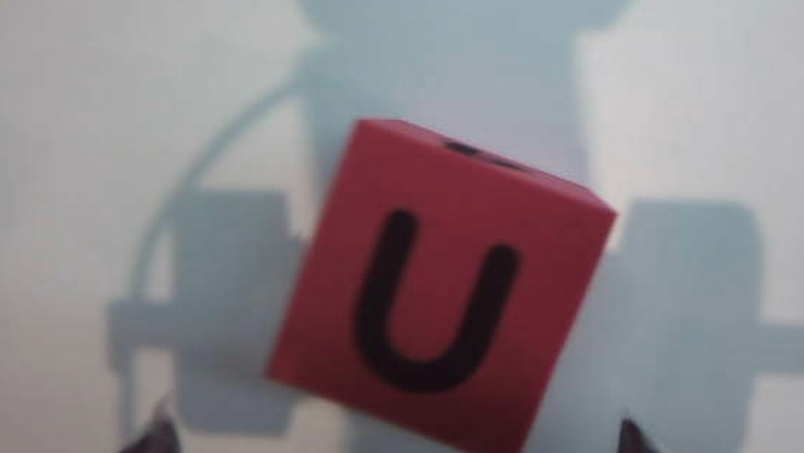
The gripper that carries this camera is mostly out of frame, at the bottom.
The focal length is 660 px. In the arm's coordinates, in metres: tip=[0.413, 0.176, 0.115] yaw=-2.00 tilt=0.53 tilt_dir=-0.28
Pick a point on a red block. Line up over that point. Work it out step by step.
Red block: at (453, 256)
Where the gripper would land: (420, 380)
Offset right in the picture ≈ 0.006 m
Offset up in the picture ≈ 0.023 m
Picture right, in the arm's axes = (cos(yaw), sin(yaw)) = (cos(-2.00), sin(-2.00)) = (-0.416, -0.909)
Picture up, in the arm's axes = (-sin(yaw), cos(yaw)) = (0.909, -0.416)
Move = offset right * picture right + offset up * picture up = 0.006 * (-0.416, -0.909) + 0.023 * (0.909, -0.416) = (0.018, -0.015) m
Goal = tip + move = (0.413, 0.176) + (0.018, -0.015) = (0.431, 0.161) m
Length of the move = sqrt(0.018^2 + (-0.015)^2) = 0.023 m
Lined up to begin with (within 0.02 m)? 0.023 >= 0.02, so no
